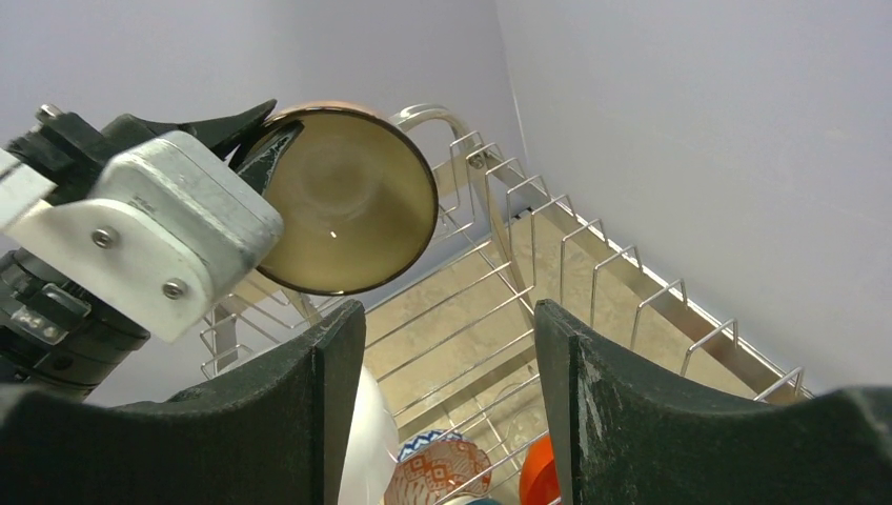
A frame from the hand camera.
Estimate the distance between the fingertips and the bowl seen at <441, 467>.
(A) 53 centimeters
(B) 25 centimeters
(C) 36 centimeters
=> (C) 36 centimeters
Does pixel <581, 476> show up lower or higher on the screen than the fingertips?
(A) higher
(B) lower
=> (B) lower
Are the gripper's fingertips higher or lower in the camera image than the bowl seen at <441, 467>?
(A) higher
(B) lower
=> (A) higher
